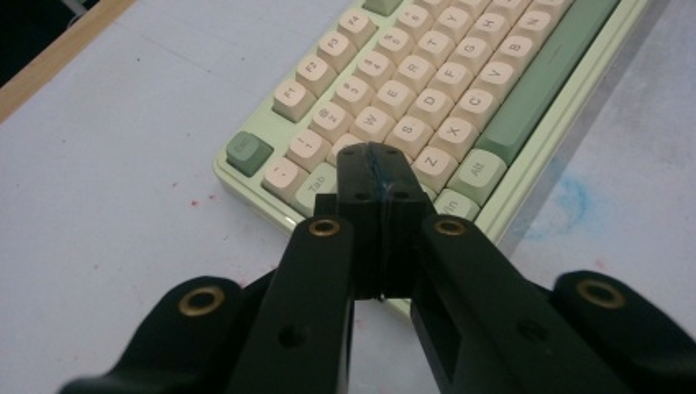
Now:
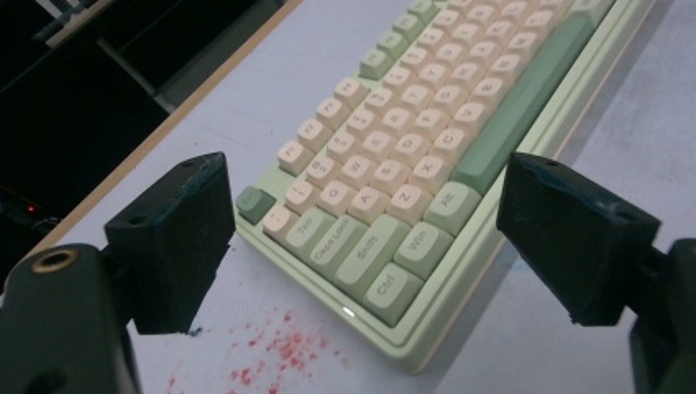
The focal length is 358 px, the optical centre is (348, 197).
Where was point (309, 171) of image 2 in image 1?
[316, 120]
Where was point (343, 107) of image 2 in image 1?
[350, 45]
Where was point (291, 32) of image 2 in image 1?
out of view
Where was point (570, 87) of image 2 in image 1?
[596, 59]
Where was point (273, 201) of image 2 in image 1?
[270, 150]
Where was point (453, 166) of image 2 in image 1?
[479, 132]
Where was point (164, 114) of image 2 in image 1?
[56, 1]
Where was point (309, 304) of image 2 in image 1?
hidden
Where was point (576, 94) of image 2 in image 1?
[601, 67]
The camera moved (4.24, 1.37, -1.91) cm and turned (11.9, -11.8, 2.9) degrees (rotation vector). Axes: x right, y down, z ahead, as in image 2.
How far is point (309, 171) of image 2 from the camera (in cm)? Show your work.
Match in image 1: (316, 120)
Lens distortion: small
With the camera's turn undone = (316, 120) rotated by (-11.9, 11.8, -2.9) degrees = (388, 195)
Disparity in x = 388 - 309 = 79 px
Pixels from centre = 388 - 348 = 40 px
Depth = (focal length * move right - pixels from centre * move ahead) / disparity = (358 * 4.24 - 40 * (-1.91)) / 79 = (1517.92 - (-76.4)) / 79 = 1594.32 / 79 = 20.2 cm
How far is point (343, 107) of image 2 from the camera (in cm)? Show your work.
Match in image 1: (350, 45)
Lens distortion: small
With the camera's turn undone = (350, 45) rotated by (-11.9, 11.8, -2.9) degrees = (417, 123)
Disparity in x = 417 - 343 = 74 px
Pixels from centre = 417 - 348 = 69 px
Depth = (focal length * move right - pixels from centre * move ahead) / disparity = (358 * 4.24 - 69 * (-1.91)) / 74 = (1517.92 - (-131.79)) / 74 = 1649.71 / 74 = 22.3 cm
